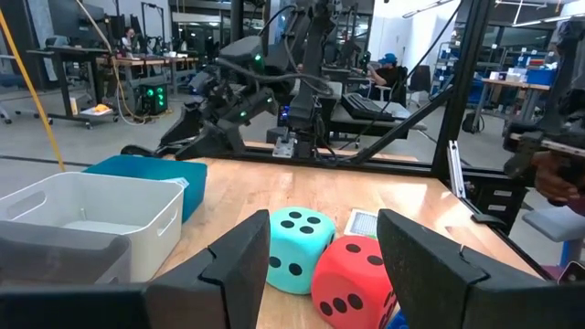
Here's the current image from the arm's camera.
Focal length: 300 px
**Question:** Report the depth value at the spot at pixel 138,251.
[A] 32cm
[B] 16cm
**Answer:** [A] 32cm

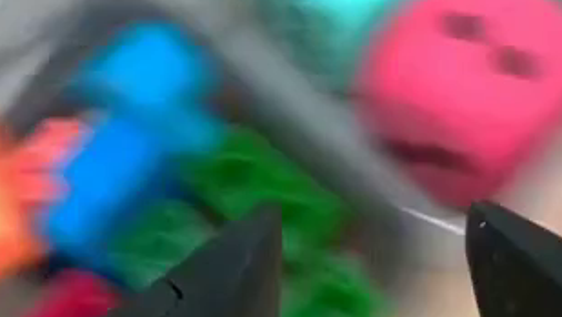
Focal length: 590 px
**Question:** Report the depth value at the spot at pixel 559,112.
[A] 6cm
[B] 23cm
[C] 12cm
**Answer:** [B] 23cm

